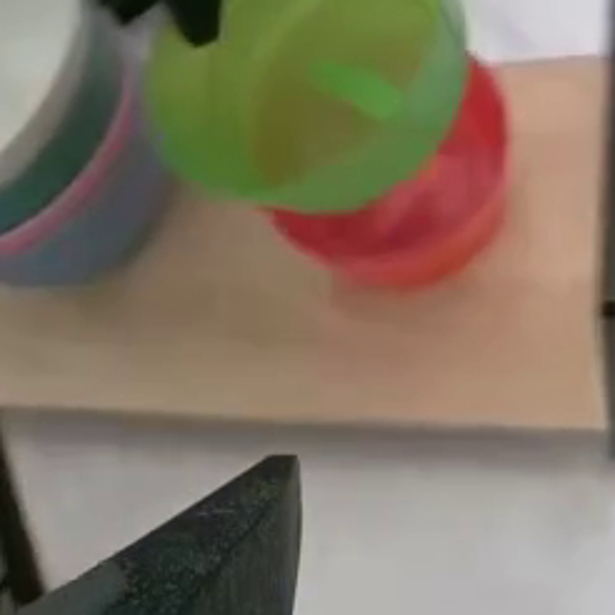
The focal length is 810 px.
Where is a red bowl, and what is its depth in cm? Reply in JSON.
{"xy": [393, 246], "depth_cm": 34.6}
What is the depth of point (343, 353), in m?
0.394
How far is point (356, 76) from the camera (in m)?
0.293
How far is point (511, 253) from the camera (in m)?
0.388
